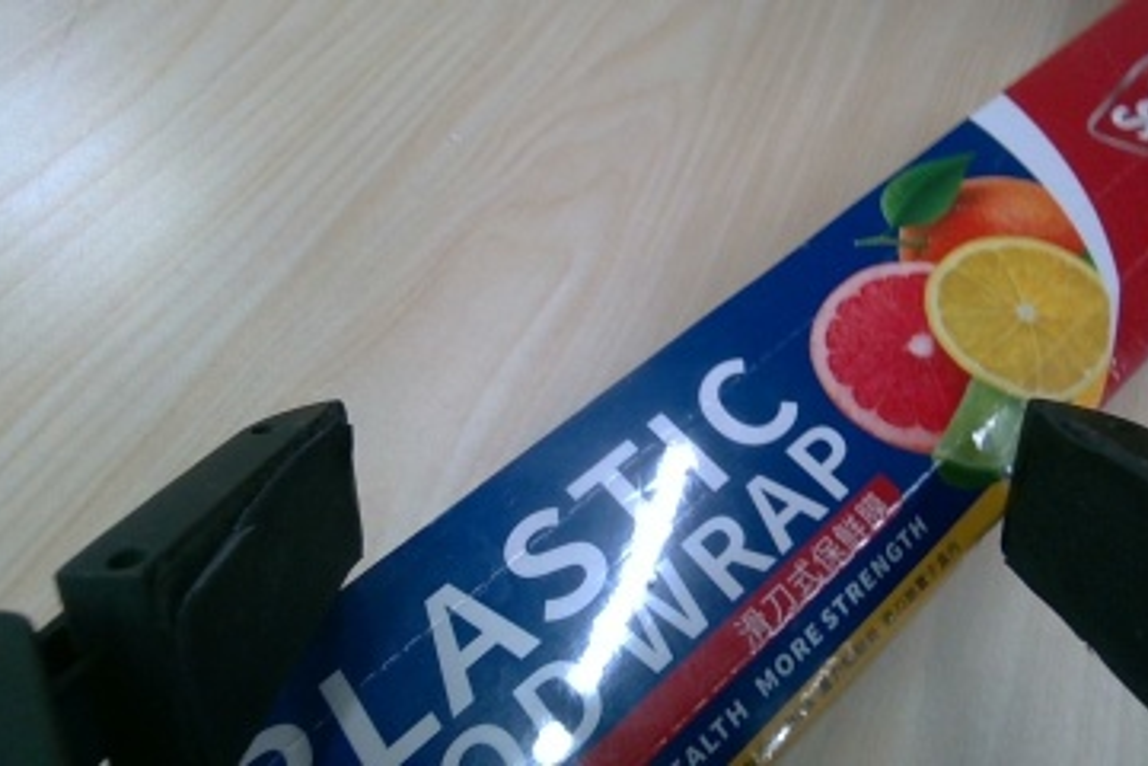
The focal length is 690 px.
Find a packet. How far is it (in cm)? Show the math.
Location: (661, 585)
Endpoints: (704, 320), (917, 604)
Size in pixels = sqrt((917 - 704)^2 + (604 - 320)^2) = 355 px
Actual size: about 4.5 cm
Distance from the camera = focal length * actual size / size in pixels = 690 * 4.5 / 355 = 8.7 cm
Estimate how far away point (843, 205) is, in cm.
18.1
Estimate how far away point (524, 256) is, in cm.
17.0
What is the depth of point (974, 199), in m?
0.11
